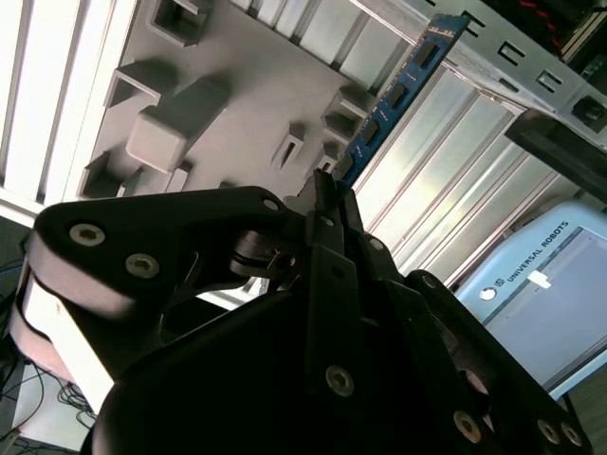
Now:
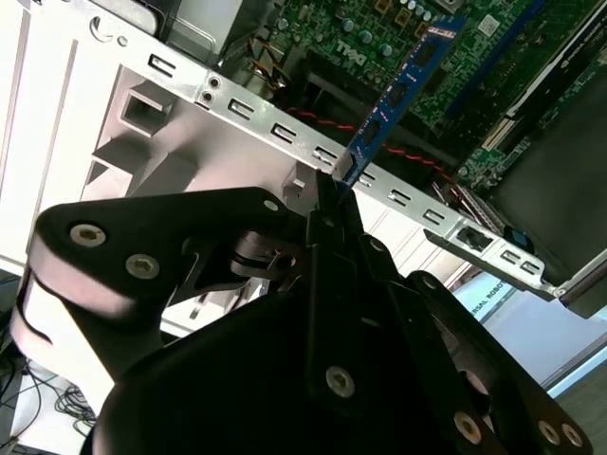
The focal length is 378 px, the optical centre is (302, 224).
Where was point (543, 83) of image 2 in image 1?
out of view
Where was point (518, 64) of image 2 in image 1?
out of view
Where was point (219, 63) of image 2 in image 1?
out of view
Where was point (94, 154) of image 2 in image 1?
[118, 69]
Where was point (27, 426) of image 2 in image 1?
[28, 417]
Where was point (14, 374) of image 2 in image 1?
[16, 365]
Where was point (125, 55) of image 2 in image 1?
out of view
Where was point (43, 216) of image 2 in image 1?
on the gripper
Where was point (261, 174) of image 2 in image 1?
[300, 103]
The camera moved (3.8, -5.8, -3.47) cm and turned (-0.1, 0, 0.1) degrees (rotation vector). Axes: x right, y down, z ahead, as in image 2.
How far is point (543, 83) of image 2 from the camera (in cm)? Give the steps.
Match in image 1: out of view, so can't triangulate
Depth ~ 24.3 cm
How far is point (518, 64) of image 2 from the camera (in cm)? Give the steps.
Match in image 1: out of view, so can't triangulate
Depth ~ 25.8 cm
